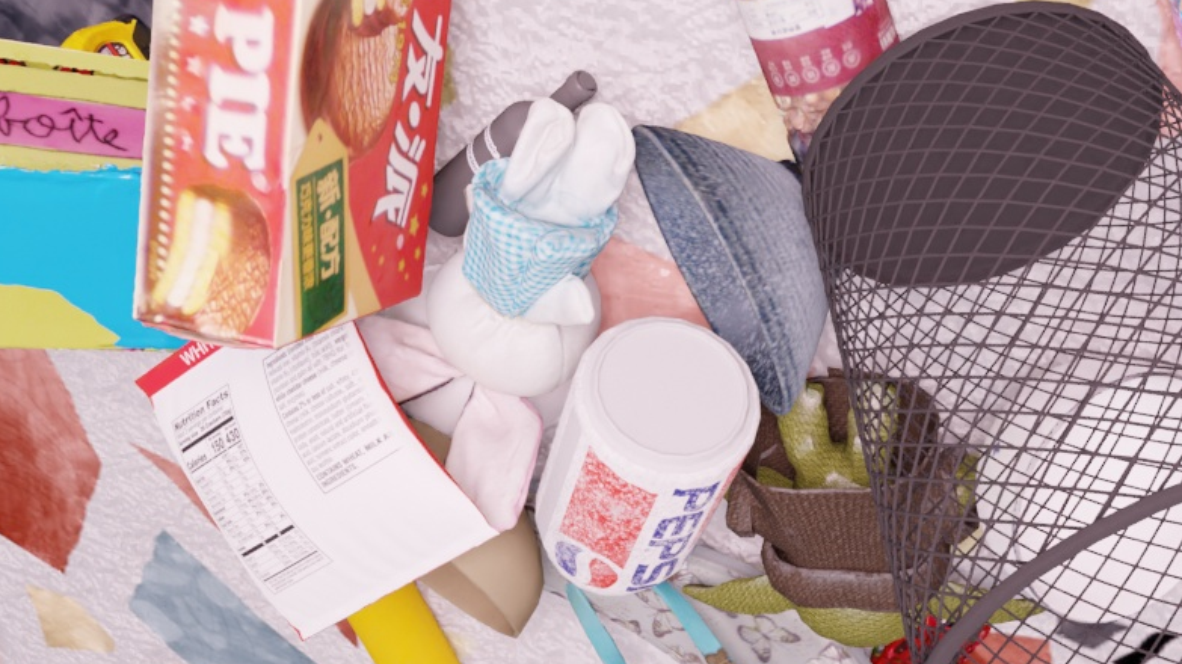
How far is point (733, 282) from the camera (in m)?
0.559
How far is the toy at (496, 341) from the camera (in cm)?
62.2
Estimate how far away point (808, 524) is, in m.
0.617
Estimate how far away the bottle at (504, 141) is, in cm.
62.6
